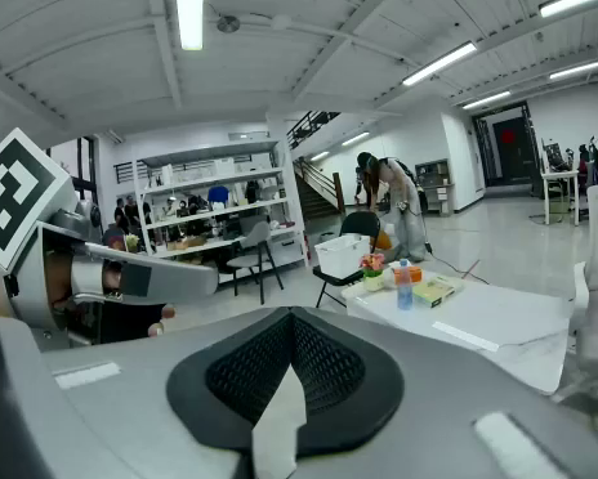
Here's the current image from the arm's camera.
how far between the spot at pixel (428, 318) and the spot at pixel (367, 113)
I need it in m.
roughly 4.48 metres
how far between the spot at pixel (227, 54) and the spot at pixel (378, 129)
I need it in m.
roughly 4.74 metres
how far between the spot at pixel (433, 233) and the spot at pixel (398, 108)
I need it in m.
roughly 3.45 metres
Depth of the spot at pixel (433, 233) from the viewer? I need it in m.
roughly 2.96 metres
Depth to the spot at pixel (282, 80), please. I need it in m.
roughly 2.42 metres
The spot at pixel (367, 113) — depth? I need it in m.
roughly 3.72 metres
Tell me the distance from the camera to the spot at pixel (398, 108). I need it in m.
roughly 4.03 metres
